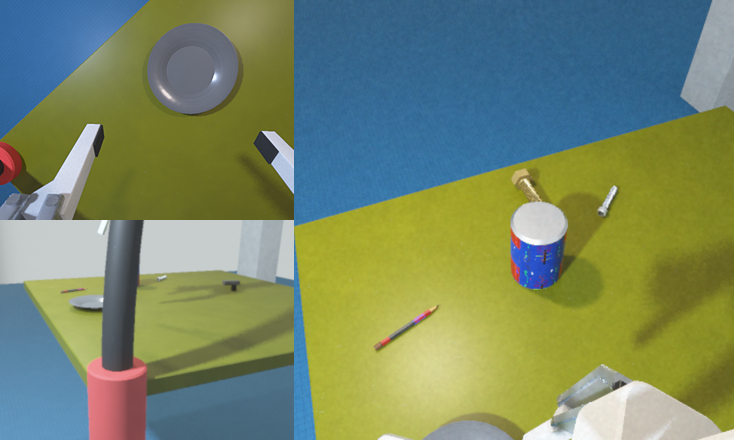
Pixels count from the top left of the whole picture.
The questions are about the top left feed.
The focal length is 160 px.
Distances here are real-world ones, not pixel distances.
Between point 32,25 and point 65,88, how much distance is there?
110.7cm

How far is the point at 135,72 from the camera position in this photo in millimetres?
295

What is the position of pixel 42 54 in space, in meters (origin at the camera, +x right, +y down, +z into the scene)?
(-0.712, -0.377, 1.110)

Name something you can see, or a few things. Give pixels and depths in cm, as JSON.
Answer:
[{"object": "plate", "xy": [192, 68], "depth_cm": 28.0}]

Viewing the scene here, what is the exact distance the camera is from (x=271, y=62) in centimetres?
27.0

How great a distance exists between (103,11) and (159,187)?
42.50 inches

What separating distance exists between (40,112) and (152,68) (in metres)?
0.237

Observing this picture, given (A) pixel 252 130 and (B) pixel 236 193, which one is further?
(B) pixel 236 193

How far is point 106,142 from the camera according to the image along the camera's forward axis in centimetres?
32.4

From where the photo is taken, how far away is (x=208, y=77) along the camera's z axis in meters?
0.280

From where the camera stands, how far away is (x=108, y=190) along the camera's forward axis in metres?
0.342

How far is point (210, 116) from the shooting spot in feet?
0.969

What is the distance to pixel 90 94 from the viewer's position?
31.0cm

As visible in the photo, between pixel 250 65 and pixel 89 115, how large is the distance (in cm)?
29.9

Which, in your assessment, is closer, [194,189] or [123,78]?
[123,78]

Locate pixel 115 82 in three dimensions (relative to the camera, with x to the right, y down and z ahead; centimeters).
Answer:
(-5.9, -5.2, 30.1)

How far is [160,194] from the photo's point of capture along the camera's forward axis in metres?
0.331

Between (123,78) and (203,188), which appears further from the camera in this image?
(203,188)
